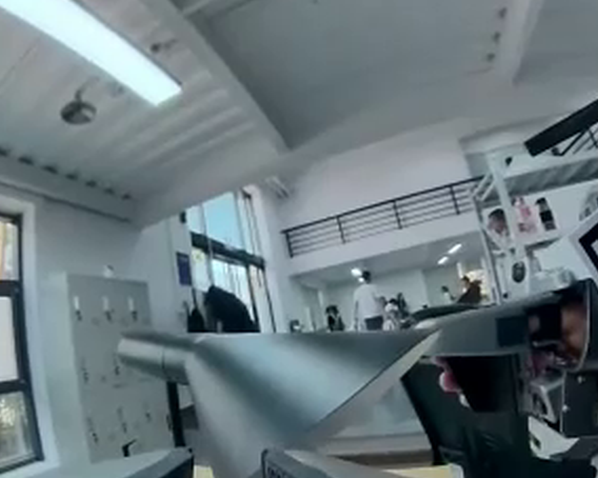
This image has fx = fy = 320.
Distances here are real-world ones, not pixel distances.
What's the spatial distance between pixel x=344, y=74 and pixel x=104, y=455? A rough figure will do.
326 cm
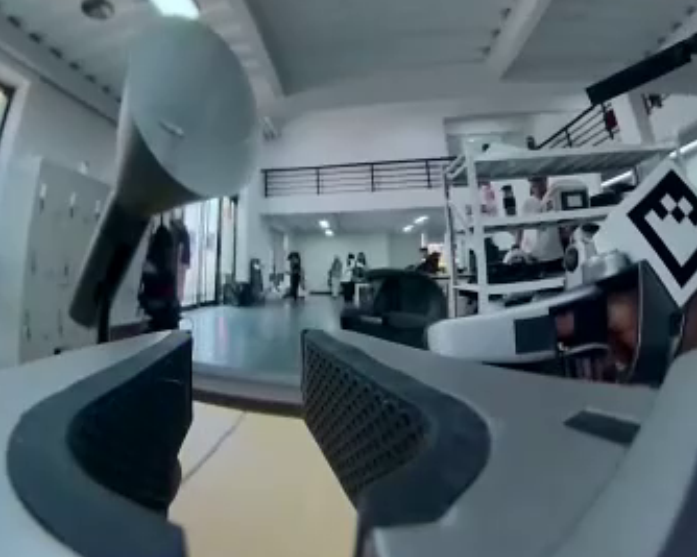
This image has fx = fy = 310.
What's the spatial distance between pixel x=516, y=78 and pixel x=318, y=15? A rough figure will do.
190 cm
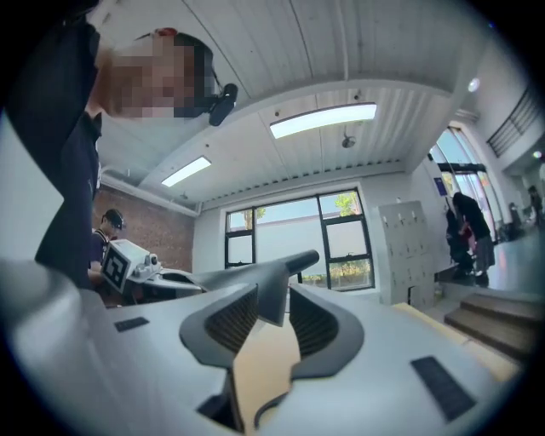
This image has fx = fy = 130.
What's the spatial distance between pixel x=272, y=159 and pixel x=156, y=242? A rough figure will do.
334 cm
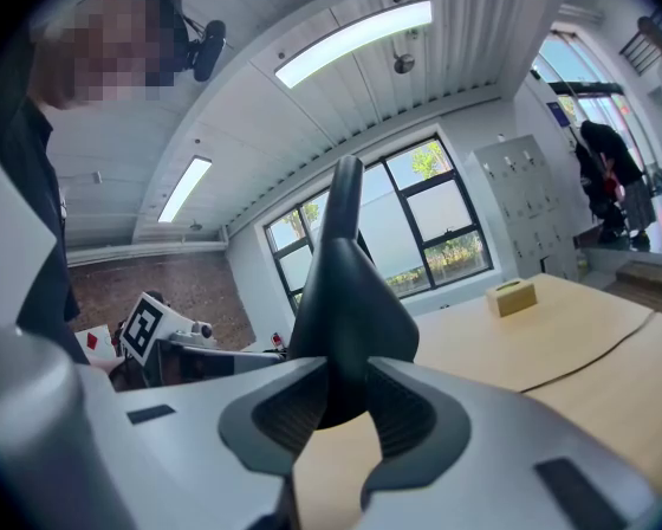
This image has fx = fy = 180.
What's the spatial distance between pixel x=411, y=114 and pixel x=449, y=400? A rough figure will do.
300 cm
